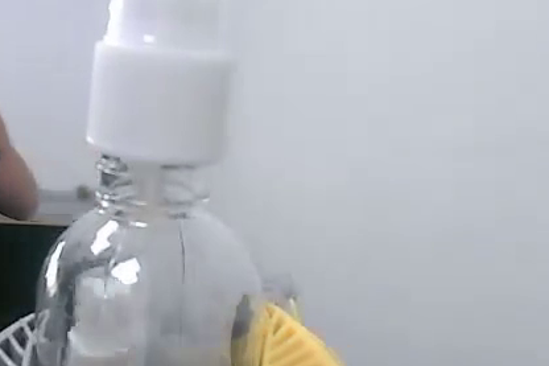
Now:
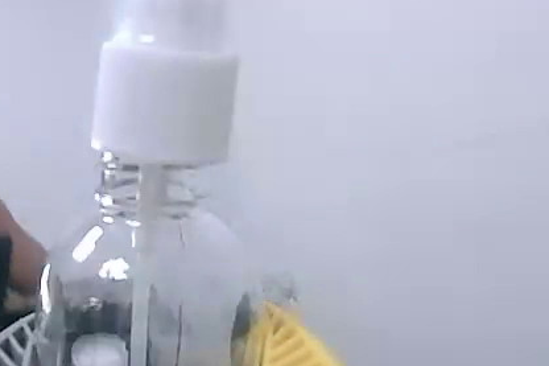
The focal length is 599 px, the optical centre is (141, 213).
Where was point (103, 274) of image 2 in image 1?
moved
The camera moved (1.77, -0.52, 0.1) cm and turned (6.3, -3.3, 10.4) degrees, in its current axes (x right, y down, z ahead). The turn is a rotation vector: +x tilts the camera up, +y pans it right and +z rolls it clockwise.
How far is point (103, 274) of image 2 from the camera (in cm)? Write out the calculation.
Match in image 1: it moved, so can't triangulate
Depth by eye ≈ 12.7 cm
